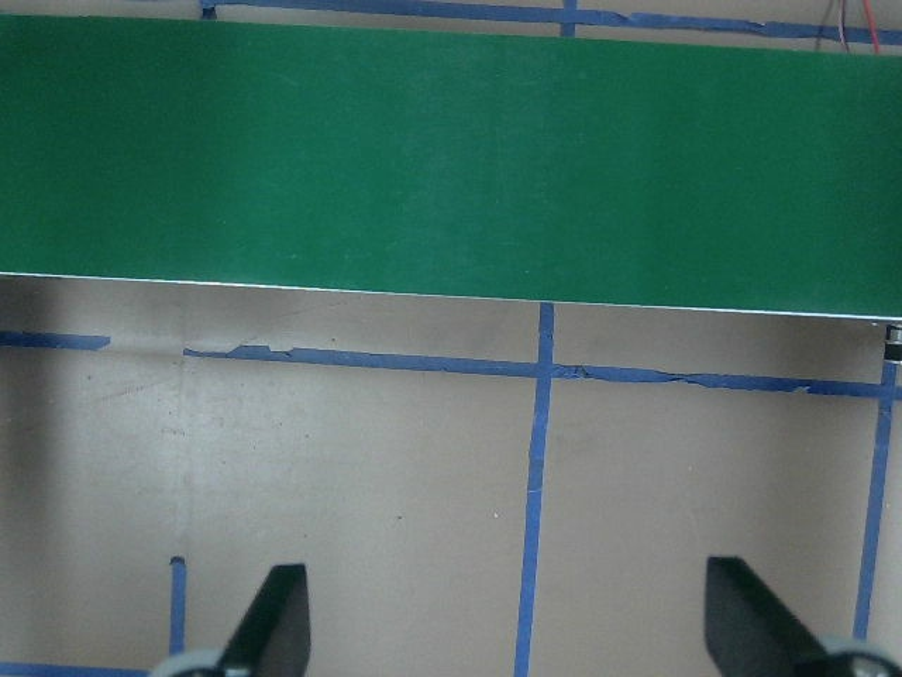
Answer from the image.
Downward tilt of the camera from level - 86 deg
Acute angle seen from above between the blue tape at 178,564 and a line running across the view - 88 deg
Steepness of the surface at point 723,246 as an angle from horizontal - 3 deg
